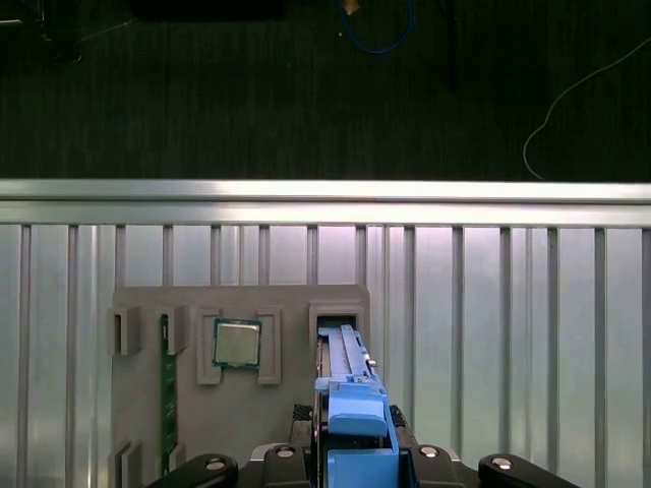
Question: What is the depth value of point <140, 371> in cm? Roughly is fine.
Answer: 32

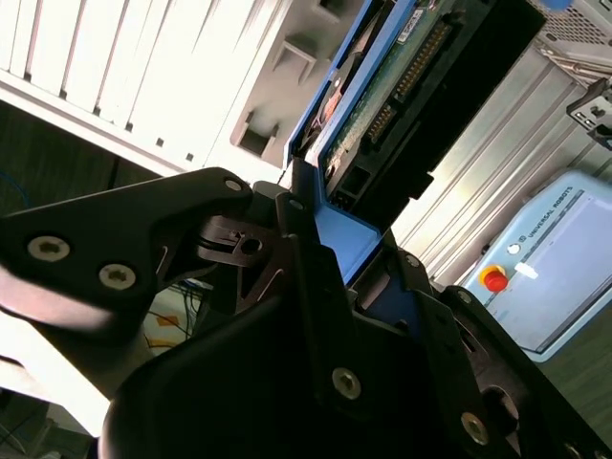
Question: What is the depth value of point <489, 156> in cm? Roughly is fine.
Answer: 48

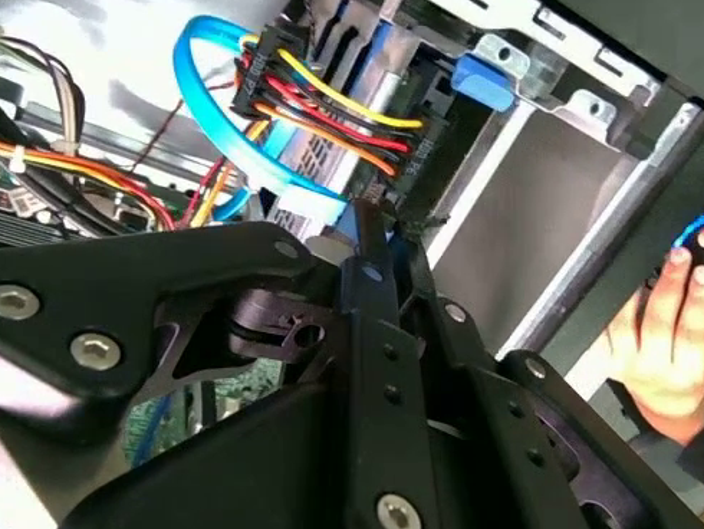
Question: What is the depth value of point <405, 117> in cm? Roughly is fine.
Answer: 17

